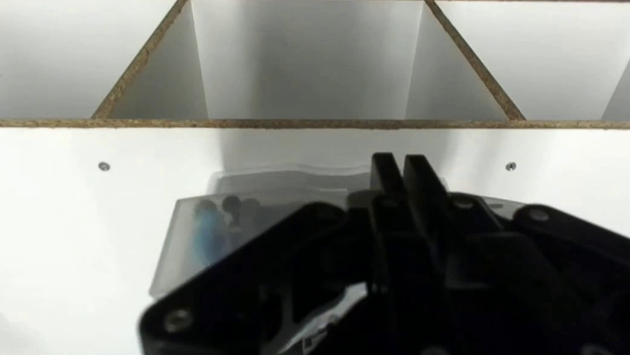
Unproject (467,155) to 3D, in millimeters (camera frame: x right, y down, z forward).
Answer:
(111, -16, 322)

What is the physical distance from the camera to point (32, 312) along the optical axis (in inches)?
16.99

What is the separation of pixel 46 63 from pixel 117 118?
339 millimetres

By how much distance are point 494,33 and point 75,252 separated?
53.5cm

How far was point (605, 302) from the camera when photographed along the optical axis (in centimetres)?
10.6

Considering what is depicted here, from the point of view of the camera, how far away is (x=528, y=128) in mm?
311

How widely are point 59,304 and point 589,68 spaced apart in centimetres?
69.2

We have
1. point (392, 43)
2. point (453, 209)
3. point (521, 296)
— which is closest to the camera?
point (521, 296)

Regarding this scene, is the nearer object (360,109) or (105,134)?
(105,134)

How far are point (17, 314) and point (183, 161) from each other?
10.28 inches

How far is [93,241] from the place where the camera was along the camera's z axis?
37.2 centimetres

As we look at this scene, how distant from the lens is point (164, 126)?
0.305 m

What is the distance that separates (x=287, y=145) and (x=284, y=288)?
0.218 meters

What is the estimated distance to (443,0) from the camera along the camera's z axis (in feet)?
1.778

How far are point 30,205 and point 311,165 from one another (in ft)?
0.720

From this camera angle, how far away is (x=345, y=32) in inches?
22.10

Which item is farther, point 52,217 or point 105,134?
point 52,217

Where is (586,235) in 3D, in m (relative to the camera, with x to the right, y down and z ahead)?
(0.067, 0.014, 0.110)

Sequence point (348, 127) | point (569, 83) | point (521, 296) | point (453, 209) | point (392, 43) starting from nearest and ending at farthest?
point (521, 296) → point (453, 209) → point (348, 127) → point (392, 43) → point (569, 83)

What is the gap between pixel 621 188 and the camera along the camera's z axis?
344 mm

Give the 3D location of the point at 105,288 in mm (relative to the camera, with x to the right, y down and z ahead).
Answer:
(-191, 101, 411)

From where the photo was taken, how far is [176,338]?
0.080 metres

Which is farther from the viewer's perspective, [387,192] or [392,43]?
[392,43]
